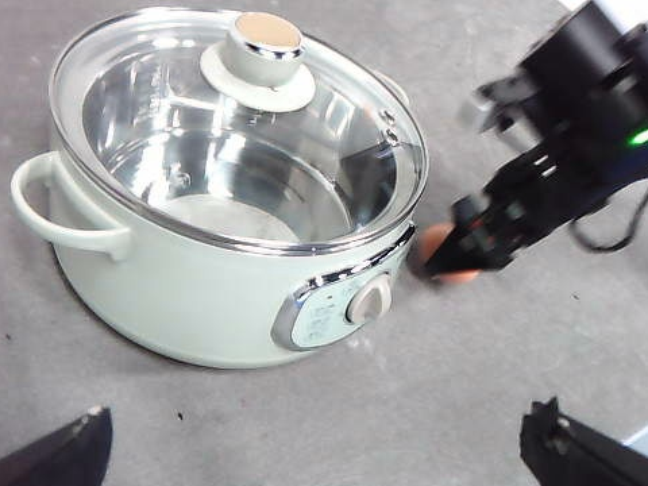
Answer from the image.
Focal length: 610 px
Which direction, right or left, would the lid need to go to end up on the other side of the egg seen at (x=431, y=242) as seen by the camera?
Right.

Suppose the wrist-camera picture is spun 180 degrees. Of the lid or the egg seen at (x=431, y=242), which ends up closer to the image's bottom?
The lid.

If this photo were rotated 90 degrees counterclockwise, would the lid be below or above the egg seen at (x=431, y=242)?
Below.

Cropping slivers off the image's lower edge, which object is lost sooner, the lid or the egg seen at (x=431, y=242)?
The egg.

